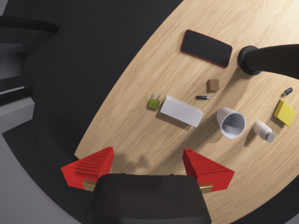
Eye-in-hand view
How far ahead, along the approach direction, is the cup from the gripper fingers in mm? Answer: 204 millimetres
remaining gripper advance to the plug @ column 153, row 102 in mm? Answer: 253 millimetres
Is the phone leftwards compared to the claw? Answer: no
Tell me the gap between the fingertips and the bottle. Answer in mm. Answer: 371 millimetres
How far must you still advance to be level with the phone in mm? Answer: 237 millimetres
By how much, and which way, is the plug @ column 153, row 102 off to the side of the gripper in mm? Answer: 13 millimetres to the right
